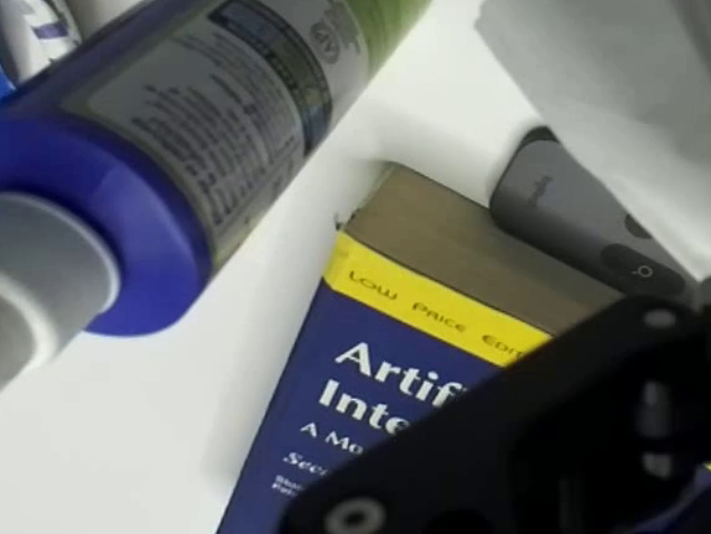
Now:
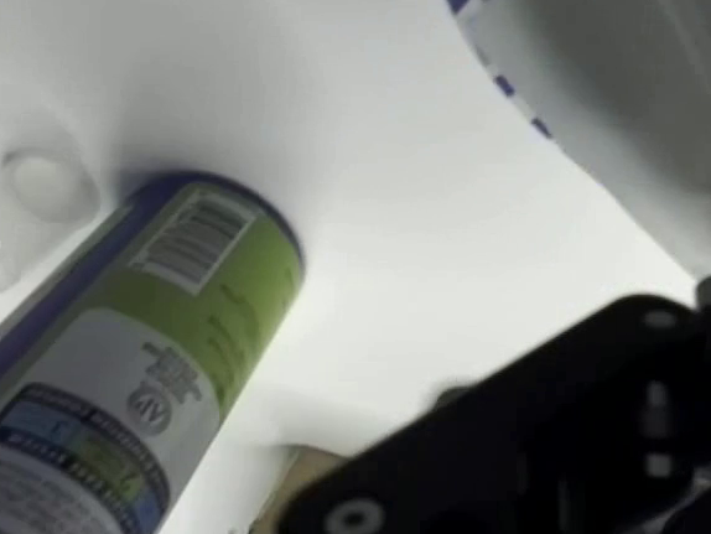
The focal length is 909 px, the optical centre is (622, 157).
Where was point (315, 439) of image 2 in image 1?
[411, 159]
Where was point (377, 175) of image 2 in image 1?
out of view
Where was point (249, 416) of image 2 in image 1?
[356, 129]
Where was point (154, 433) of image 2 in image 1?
[327, 61]
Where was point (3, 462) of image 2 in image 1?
[225, 39]
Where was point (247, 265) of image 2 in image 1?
out of view
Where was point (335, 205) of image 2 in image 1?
out of view
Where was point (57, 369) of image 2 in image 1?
out of view
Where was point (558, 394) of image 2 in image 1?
on the gripper
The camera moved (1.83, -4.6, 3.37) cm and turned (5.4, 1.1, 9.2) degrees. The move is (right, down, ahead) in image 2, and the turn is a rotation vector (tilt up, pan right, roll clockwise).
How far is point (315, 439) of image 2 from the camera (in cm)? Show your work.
Match in image 1: (411, 159)
Lens distortion: small
Corrected for the turn = (411, 159) rotated by (-5.4, -1.1, -9.2) degrees = (401, 280)
Parallax in y = 280 - 439 = -159 px
Pixels from centre = 280 - 157 = 123 px
Depth = (focal length × move down - pixels from centre × move ahead) / parallax = (909 × (-4.6) - 123 × 3.37) / (-159) = (-4181.4 - 414.51) / (-159) = -4595.91 / (-159) = 28.9 cm
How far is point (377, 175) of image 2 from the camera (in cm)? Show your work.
Match in image 1: out of view, so can't triangulate
Estimated depth ≈ 23.9 cm
